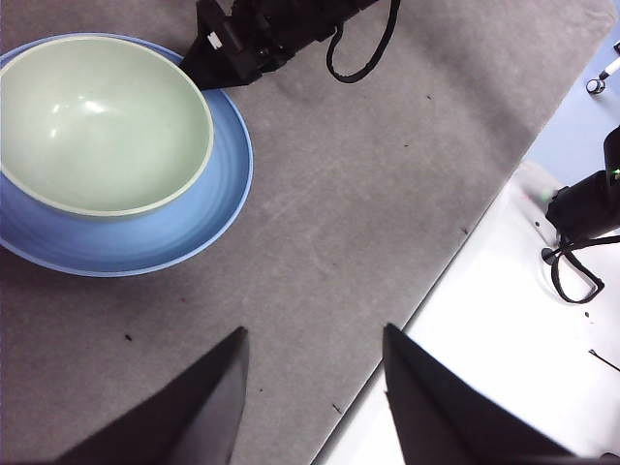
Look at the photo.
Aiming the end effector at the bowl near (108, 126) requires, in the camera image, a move up.
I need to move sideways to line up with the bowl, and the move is 160 mm left.
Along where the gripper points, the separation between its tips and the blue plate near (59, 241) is 159 mm.
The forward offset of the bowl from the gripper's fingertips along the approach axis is 240 mm.
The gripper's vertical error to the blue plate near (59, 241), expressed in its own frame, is 34 mm down.
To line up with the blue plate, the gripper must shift left.
